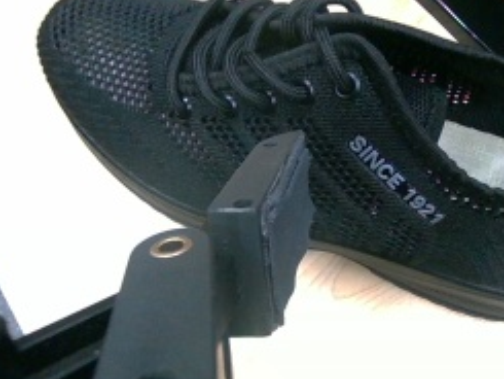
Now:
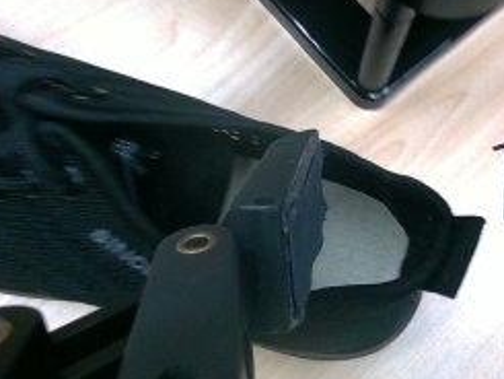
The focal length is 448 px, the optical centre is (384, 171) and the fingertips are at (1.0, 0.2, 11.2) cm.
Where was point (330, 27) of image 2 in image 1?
[487, 22]
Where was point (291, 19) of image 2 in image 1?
[452, 16]
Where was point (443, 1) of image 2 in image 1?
out of view
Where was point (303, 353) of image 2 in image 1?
[475, 301]
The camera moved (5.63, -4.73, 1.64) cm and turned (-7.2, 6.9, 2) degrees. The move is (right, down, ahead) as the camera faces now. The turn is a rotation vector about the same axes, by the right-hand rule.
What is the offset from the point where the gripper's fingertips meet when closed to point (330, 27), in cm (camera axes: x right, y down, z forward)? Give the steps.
Match in image 1: (487, 22)
Lens distortion: small
Corrected for the turn = (487, 22) rotated by (7.2, -6.9, -2) degrees = (429, -43)
Shift in x = 429 - 330 = 99 px
Pixels from centre = 429 - 384 = 45 px
Depth = (focal length * move right - pixels from centre * move ahead) / shift = (448 * 5.63 - 45 * 1.64) / 99 = (2522.24 - 73.8) / 99 = 2448.44 / 99 = 24.7 cm
Right of the camera = (x - centre x) * depth / focal length = (330 - 384) * 24.7 / 448 = -3.0 cm
Down from the camera = (y - centre y) * depth / focal length = (27 - 171) * 24.7 / 448 = -7.9 cm
From the fingertips = (right, down, depth) - fingertips = (-3.0, -7.9, 24.7) - (1.0, 0.2, 11.2) = (-4.0, -8.1, 13.5) cm
Between the fingers? no
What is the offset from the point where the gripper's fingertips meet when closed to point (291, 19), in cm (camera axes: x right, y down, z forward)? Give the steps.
Match in image 1: (452, 16)
Lens distortion: small
Corrected for the turn = (452, 16) rotated by (7.2, -6.9, -2) degrees = (393, -50)
Shift in x = 393 - 291 = 102 px
Pixels from centre = 393 - 384 = 9 px
Depth = (focal length * move right - pixels from centre * move ahead) / shift = (448 * 5.63 - 9 * 1.64) / 102 = (2522.24 - 14.76) / 102 = 2507.48 / 102 = 24.6 cm
Right of the camera = (x - centre x) * depth / focal length = (291 - 384) * 24.6 / 448 = -5.1 cm
Down from the camera = (y - centre y) * depth / focal length = (19 - 171) * 24.6 / 448 = -8.3 cm
From the fingertips = (right, down, depth) - fingertips = (-5.1, -8.3, 24.6) - (1.0, 0.2, 11.2) = (-6.1, -8.5, 13.4) cm
Between the fingers? no
